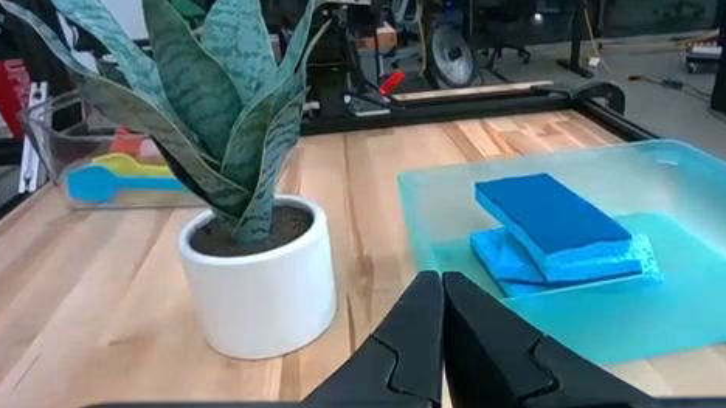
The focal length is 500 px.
<question>Work out how far the point at (95,359) is from the point at (266,399). Use mm.</question>
<answer>130</answer>
<question>how far is the point at (560,230) from the point at (576,53) in real life
Use mm.</question>
<answer>4758</answer>
<question>Range to the point at (596,216), in mm?</question>
<answer>334</answer>
<question>Give an estimate of the distance between the point at (574,369) and the point at (596,216). Use mm.</question>
<answer>303</answer>
<question>I'd like to know which is nearer the camera: the point at (576,53) or the point at (295,159).</question>
<answer>point at (295,159)</answer>
<question>Find the distance between the point at (560,230) and the camera. Use mm.</question>
<answer>325</answer>
<question>Distance of the point at (266,399) from the lens, in mm?</question>
<answer>298</answer>
<question>Is the point at (95,359) out past 140 millimetres from the camera?</question>
<answer>Yes</answer>
